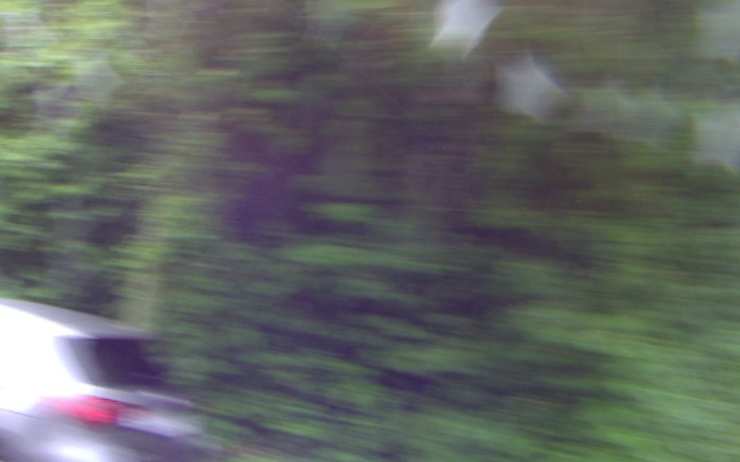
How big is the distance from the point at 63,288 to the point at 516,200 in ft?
17.3

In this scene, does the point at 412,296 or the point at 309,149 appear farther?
the point at 309,149

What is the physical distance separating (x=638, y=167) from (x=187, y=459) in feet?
13.6

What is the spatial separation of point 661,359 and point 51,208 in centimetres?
660

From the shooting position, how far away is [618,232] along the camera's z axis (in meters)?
7.23

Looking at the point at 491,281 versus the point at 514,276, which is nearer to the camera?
the point at 514,276

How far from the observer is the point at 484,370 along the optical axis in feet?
25.9

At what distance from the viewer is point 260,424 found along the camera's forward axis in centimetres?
858

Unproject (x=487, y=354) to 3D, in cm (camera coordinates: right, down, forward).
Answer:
(108, 113, 806)

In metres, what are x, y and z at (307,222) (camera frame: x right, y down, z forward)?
(-0.69, -0.09, 9.09)

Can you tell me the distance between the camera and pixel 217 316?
29.7 ft

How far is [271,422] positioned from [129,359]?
12.4 feet

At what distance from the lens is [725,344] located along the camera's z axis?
30.3ft

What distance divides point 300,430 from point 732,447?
13.5 feet

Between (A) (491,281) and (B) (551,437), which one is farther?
(A) (491,281)

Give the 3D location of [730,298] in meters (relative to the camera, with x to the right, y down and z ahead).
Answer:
(3.33, 0.64, 8.44)

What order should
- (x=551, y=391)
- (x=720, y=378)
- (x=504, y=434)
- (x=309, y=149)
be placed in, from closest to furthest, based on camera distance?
(x=504, y=434) < (x=551, y=391) < (x=309, y=149) < (x=720, y=378)

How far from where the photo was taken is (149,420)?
499 cm

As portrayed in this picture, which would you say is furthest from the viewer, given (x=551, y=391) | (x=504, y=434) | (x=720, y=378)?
(x=720, y=378)

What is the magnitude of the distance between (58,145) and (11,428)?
19.1 feet

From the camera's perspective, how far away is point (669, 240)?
294 inches

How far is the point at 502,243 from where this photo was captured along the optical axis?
8.97 metres

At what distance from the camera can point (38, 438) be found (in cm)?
429
